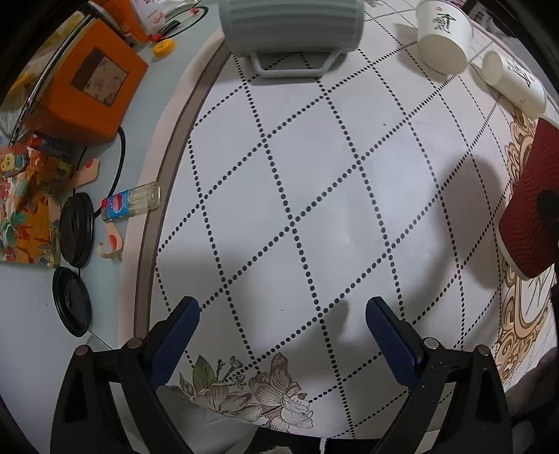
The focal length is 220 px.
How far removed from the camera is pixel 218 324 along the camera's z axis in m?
0.146

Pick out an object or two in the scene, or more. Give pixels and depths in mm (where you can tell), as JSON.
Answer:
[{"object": "orange box", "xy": [83, 83]}, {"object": "small tube", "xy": [130, 202], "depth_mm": 153}, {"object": "grey ribbed mug", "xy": [289, 31]}]

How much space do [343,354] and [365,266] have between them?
0.218 ft

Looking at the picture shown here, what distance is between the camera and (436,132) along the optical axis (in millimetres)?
128

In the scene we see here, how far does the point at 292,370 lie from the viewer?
139 millimetres

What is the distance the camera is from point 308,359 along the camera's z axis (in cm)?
13.7

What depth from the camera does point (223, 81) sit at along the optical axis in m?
0.151

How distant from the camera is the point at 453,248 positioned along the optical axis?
0.125 metres

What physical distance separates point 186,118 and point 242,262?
0.134m

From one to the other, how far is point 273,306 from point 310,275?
0.110 feet

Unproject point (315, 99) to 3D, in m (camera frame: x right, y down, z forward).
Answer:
(0.027, -0.106, 0.141)

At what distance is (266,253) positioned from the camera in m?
0.143

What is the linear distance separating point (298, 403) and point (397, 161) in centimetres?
20.5

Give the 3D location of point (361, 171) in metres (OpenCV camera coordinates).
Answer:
(0.055, -0.045, 0.136)

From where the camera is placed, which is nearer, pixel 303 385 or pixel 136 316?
pixel 303 385

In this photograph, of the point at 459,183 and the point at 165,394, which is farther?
the point at 165,394

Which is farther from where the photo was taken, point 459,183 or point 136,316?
point 136,316

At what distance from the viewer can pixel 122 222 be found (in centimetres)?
16.3
